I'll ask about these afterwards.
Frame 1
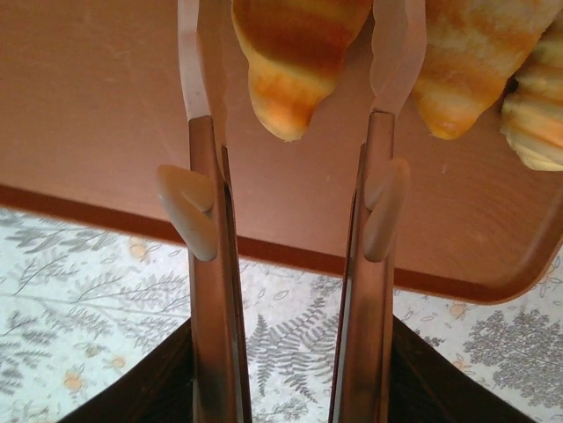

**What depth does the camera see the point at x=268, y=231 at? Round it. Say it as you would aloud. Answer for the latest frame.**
twenty-two centimetres

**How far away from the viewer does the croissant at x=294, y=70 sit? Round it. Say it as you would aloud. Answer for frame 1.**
fifteen centimetres

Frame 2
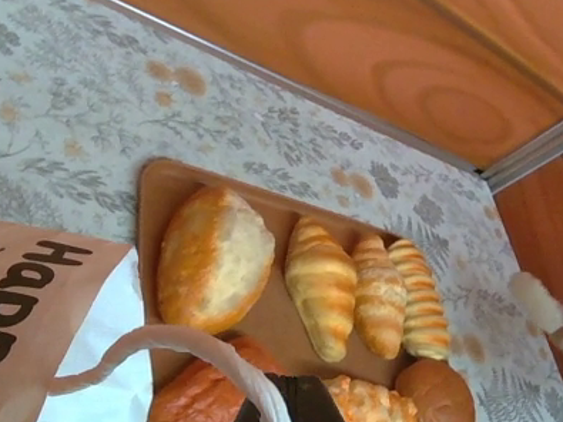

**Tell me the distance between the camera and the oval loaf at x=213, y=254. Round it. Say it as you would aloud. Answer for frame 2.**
forty-four centimetres

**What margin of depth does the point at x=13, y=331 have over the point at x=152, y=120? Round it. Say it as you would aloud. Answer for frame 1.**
five centimetres

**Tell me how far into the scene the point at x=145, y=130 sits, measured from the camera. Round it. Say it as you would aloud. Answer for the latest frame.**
fifty-four centimetres

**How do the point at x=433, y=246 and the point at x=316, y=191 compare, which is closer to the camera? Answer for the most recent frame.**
the point at x=316, y=191

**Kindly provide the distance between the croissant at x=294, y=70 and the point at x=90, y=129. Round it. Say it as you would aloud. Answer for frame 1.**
twelve centimetres

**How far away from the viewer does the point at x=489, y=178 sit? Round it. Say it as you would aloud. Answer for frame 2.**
one hundred three centimetres

